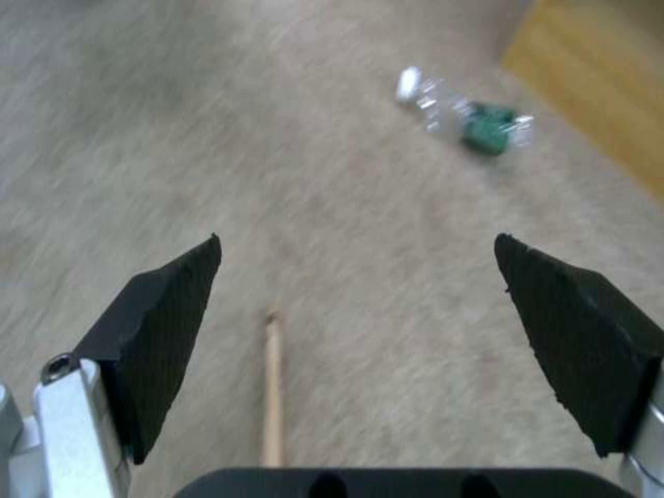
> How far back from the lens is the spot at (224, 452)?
24.7 centimetres.
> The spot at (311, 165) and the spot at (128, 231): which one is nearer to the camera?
The spot at (128, 231).
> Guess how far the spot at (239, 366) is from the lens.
27.3 centimetres.
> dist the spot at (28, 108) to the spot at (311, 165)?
27.7 centimetres.
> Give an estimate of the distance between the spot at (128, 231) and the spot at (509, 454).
36.5 centimetres.
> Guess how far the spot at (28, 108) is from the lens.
32.2 centimetres.
